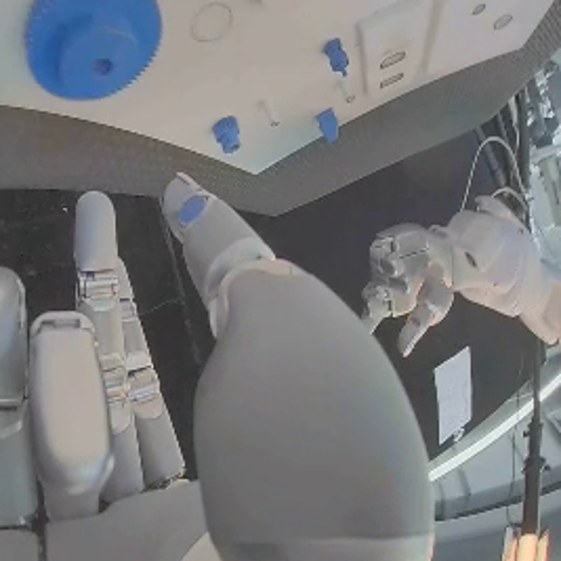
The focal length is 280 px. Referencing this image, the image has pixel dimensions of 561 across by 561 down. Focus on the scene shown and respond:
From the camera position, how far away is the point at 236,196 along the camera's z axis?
47.1cm

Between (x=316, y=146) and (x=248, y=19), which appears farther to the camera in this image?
(x=316, y=146)

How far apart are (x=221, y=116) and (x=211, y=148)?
0.047 meters

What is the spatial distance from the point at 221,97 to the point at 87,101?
10.2 centimetres

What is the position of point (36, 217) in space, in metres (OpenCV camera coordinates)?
(-0.601, -0.150, 0.531)

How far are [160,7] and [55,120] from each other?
8.6 centimetres

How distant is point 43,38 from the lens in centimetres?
6.9

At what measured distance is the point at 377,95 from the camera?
28.7cm

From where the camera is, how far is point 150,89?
15.4cm

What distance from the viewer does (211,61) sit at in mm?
160

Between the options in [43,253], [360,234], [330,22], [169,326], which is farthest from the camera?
[360,234]

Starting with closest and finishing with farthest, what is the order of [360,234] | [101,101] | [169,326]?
[101,101] < [169,326] < [360,234]

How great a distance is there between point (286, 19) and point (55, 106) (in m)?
0.143

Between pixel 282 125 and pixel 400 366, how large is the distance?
104.5 cm

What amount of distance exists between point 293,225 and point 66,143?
86.9 centimetres

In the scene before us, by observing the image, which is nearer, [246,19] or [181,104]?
[246,19]

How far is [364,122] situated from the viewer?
0.382 m

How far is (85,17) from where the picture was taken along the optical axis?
0.241 feet

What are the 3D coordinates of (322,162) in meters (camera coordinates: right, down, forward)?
(0.078, -0.162, 0.491)

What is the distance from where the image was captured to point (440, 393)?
3.812 feet

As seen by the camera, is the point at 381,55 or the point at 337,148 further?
the point at 337,148

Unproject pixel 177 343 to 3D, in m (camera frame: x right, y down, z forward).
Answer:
(-0.334, 0.166, 0.875)

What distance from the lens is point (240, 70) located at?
0.181 meters
